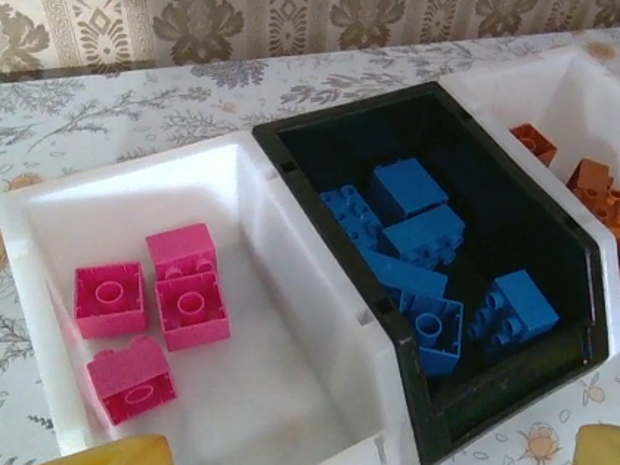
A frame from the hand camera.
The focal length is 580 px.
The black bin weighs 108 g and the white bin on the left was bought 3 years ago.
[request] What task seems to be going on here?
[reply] Toy bricks seem to be being sorted into bins by colour.
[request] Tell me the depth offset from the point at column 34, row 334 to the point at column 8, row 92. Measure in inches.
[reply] 8.0 inches.
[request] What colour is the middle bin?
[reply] The middle bin is black.
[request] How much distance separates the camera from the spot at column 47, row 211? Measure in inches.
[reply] 10.5 inches.
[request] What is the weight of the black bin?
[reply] 108 g
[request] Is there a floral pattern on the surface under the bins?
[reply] Yes, there is.
